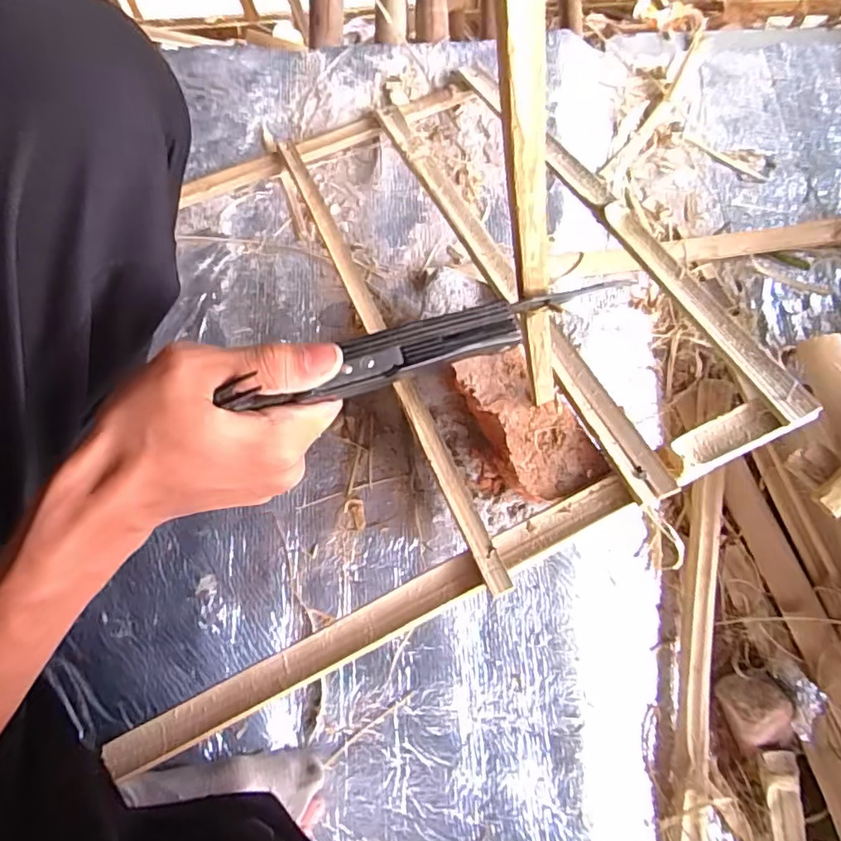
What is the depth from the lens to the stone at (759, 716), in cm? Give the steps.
Opposite edges: (718, 704), (793, 704)
Real size across the line of sight ≈ 6.4 cm
Size in pixels = 793 - 718 = 75 px
Focal length ≈ 560 px
Depth = focal length · real size / size in pixels = 560 · 6.4 / 75 = 47.8 cm
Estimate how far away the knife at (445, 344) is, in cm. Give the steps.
Opposite edges: (223, 410), (629, 281)
Real size across the line of sight ≈ 21.3 cm
Size in pixels = √((629 - 223)² + (410 - 281)²) = 426 px
Depth = focal length · real size / size in pixels = 560 · 21.3 / 426 = 28.0 cm
